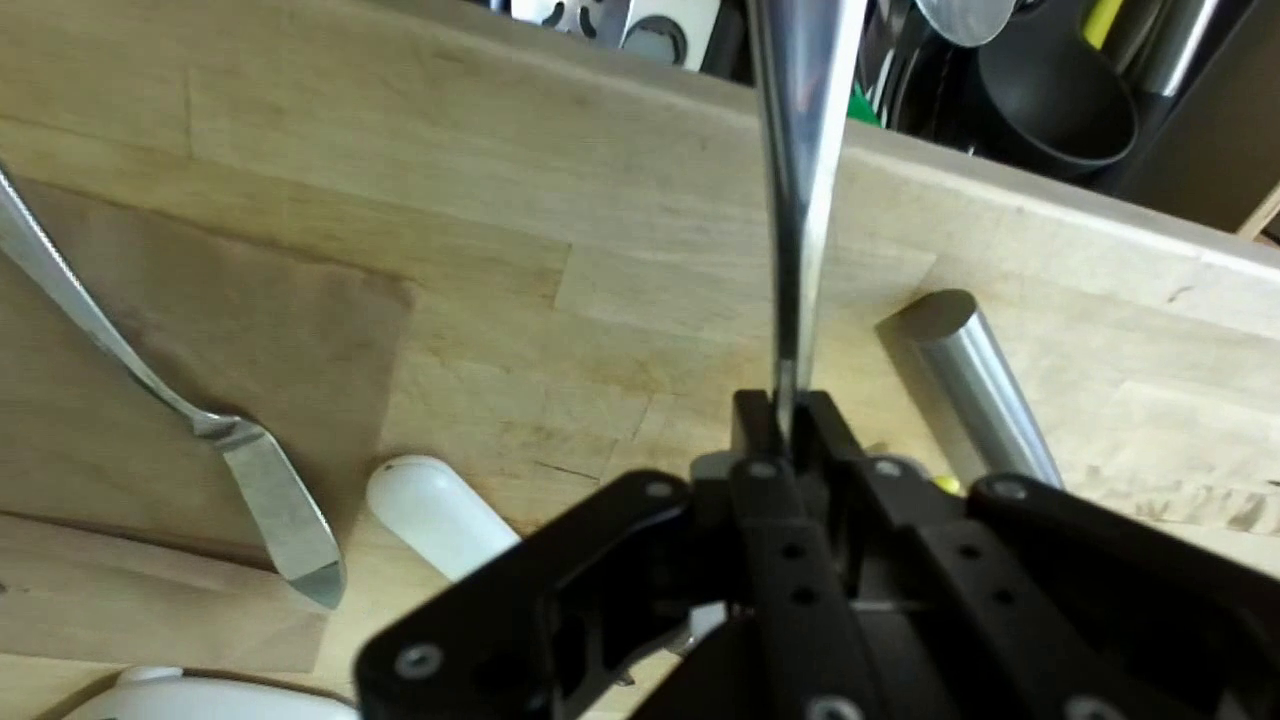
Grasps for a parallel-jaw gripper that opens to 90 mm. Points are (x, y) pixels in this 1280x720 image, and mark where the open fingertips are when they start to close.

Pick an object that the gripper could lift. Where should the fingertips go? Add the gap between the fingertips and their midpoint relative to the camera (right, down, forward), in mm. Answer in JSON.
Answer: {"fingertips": [[229, 538], [387, 540]], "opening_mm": 51, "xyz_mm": [-116, 61, 253]}

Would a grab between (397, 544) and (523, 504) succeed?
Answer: Yes

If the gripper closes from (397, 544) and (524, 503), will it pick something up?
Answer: Yes

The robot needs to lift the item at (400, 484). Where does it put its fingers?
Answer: [[374, 527], [499, 475]]

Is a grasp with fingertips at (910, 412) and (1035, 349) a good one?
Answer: Yes

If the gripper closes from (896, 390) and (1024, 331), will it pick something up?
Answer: Yes

